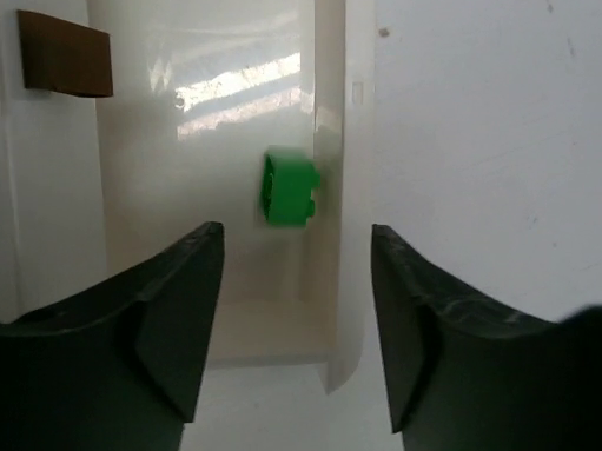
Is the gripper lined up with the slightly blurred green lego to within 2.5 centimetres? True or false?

false

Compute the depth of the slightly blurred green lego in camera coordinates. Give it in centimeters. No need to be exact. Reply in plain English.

The estimated depth of the slightly blurred green lego from the camera is 24 centimetres.

